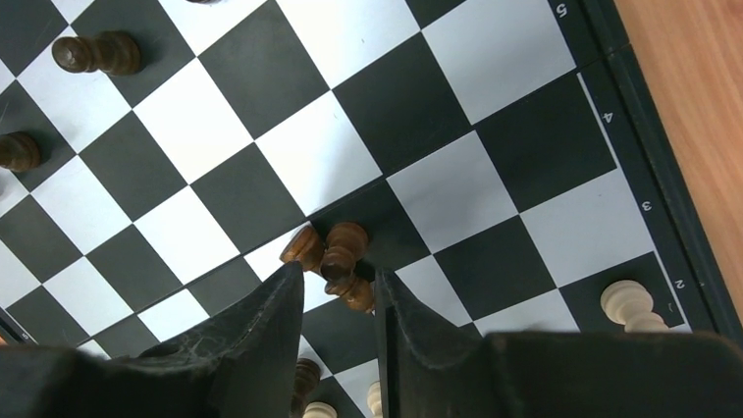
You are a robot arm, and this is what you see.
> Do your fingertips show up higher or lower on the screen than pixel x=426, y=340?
higher
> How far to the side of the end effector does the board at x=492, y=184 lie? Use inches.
2.2 in right
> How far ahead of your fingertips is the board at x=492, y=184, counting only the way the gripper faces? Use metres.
0.025 m
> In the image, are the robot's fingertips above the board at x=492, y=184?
no
